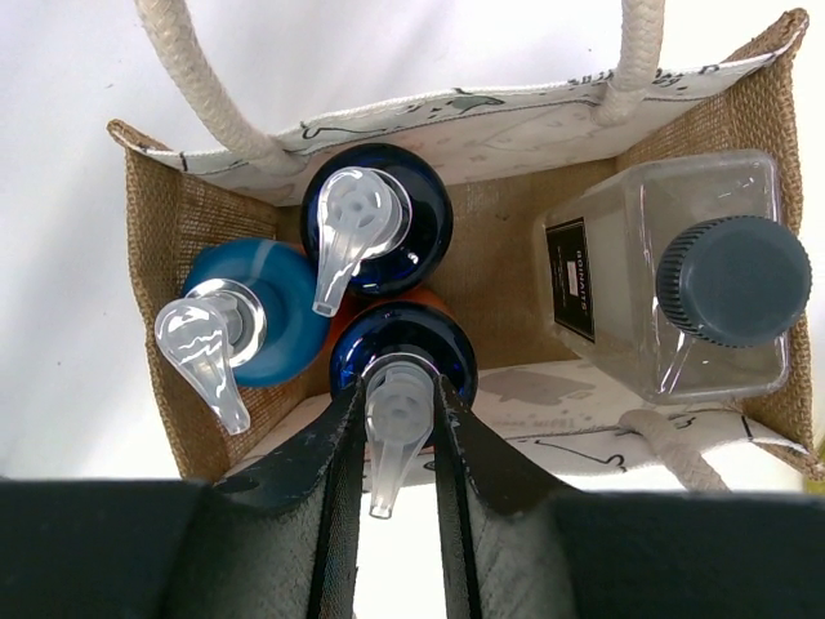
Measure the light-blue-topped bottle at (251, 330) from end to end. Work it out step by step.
True size ≈ 5.2 cm
Edges: (190, 271), (296, 373)
Size in the image = √((296 - 190)² + (373 - 271)²) = 147 px
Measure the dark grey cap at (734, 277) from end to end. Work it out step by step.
True size ≈ 3.4 cm
Edges: (734, 217), (734, 346)
Size in the image = 346 - 217 = 129 px
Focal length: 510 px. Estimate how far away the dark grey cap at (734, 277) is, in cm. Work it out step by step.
Depth = focal length × true size / size in the image = 510 × 3.4 / 129 = 13.4 cm
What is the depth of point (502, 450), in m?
0.09
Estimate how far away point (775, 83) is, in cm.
14.8
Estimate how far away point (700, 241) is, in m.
0.13
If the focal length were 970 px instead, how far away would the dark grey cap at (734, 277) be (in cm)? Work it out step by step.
Depth = focal length × true size / size in the image = 970 × 3.4 / 129 = 25.6 cm
